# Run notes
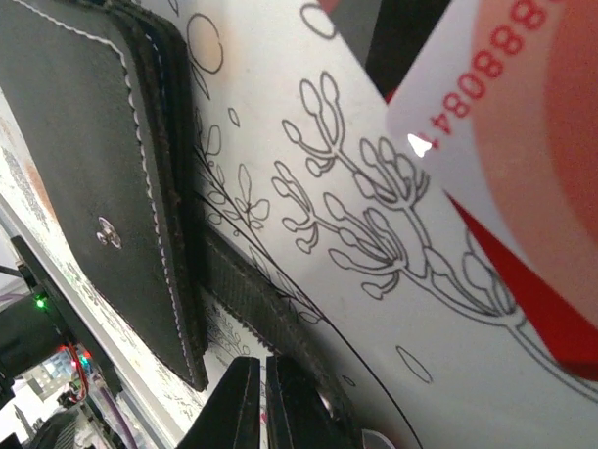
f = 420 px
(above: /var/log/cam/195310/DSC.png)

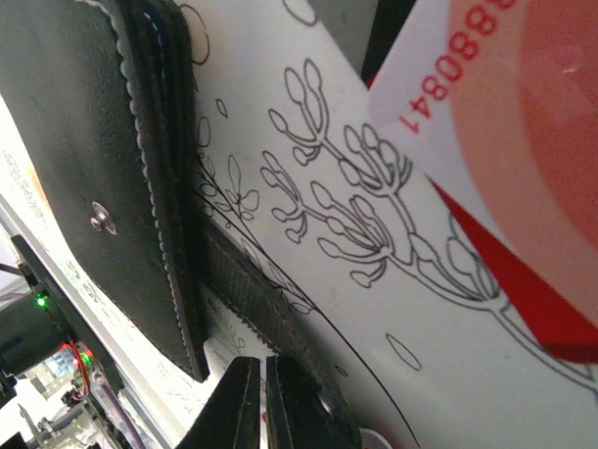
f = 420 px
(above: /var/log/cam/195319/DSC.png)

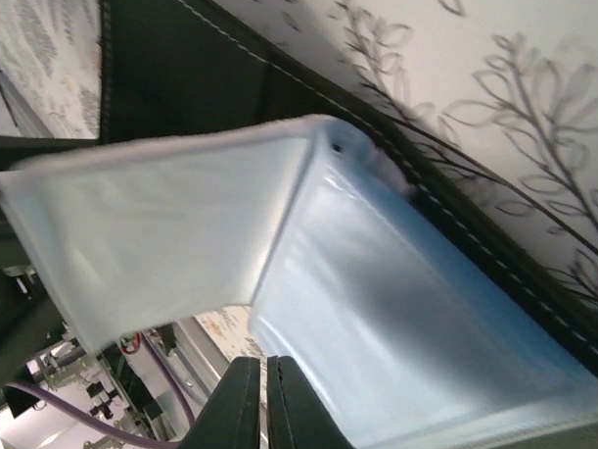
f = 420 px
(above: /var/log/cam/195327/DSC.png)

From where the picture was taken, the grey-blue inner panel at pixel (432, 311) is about 0.085 m away.
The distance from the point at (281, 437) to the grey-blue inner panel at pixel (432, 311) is 0.040 m.
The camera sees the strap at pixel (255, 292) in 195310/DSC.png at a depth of 0.086 m.
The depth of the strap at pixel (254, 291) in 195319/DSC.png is 0.087 m.
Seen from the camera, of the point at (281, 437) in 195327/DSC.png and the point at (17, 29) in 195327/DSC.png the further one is the point at (17, 29) in 195327/DSC.png.
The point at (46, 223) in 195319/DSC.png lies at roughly 0.261 m from the camera.
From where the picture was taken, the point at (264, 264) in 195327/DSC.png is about 0.120 m away.
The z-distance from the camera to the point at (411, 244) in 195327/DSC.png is 0.081 m.
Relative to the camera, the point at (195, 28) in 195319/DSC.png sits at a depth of 0.062 m.
